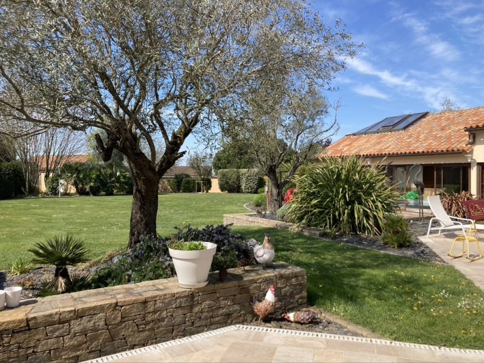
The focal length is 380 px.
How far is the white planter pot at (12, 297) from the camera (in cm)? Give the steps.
Edges: (13, 286), (13, 307)
Real size ≈ 19.8 cm
Apparent size = 307 - 286 = 21 px
Depth = focal length × real size / apparent size = 380 × 19.8 / 21 = 358.3 cm
